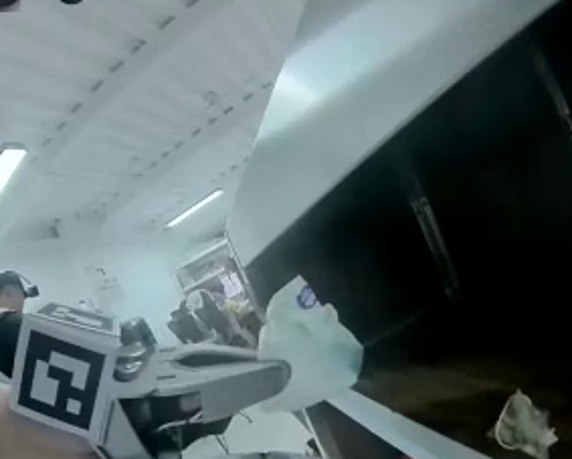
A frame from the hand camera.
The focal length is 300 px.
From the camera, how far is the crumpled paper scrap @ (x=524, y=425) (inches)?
~6.3 in
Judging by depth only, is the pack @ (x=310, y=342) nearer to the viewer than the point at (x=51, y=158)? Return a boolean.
true
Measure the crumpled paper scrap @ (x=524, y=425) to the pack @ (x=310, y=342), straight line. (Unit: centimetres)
~18.3 cm
